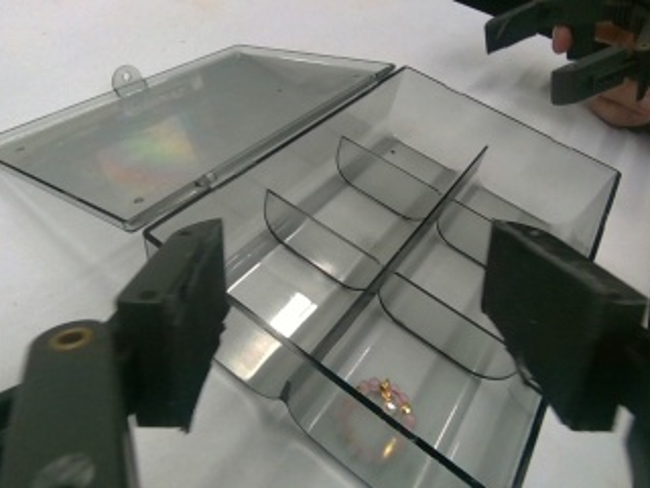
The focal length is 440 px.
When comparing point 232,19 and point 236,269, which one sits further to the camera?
point 232,19

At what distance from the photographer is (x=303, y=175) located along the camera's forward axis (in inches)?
8.48

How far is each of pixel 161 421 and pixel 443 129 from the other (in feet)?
0.735

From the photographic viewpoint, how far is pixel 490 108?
0.232 metres

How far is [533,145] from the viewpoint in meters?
0.230

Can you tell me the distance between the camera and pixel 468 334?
0.187 m

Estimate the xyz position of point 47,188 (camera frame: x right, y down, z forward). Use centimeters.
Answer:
(-12.3, -2.5, 19.0)

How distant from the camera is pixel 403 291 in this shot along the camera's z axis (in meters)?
0.194

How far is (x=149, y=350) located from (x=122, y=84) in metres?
0.239

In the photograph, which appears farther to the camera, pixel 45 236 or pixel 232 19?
pixel 232 19

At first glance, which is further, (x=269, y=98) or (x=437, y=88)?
(x=269, y=98)

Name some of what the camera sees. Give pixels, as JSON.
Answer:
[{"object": "pink bead bracelet", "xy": [382, 399]}]

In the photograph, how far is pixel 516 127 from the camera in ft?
0.751

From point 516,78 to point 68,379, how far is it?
411 mm

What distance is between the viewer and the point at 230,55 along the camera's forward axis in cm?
31.0

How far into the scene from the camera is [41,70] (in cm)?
25.3

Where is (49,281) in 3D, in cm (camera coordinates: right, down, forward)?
(-10.6, 1.4, 16.4)

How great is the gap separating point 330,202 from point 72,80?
172mm
